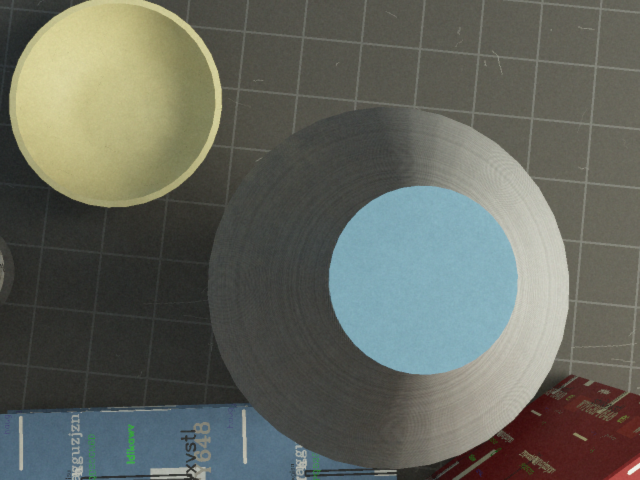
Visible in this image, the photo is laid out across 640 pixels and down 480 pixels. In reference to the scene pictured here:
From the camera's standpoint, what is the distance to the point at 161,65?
460mm

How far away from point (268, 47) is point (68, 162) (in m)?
0.11

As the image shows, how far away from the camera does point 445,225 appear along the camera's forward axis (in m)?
0.15

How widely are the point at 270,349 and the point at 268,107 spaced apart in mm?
279

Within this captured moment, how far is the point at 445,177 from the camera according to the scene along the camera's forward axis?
18.8 centimetres

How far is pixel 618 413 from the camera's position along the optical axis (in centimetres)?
35.3

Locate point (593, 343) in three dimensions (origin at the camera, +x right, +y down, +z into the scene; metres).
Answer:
(0.134, 0.051, 0.456)

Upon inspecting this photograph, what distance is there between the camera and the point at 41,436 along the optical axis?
17.23 inches

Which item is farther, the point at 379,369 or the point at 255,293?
the point at 255,293

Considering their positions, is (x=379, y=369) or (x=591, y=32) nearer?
(x=379, y=369)

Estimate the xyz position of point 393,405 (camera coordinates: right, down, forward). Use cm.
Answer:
(1.5, 3.4, 18.8)

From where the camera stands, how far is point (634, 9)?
46.6 cm

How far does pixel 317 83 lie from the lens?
464 mm

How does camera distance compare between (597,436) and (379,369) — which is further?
(597,436)

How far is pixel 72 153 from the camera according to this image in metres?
0.45

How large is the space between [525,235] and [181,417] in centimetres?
27.6

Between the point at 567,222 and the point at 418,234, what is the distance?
330 mm
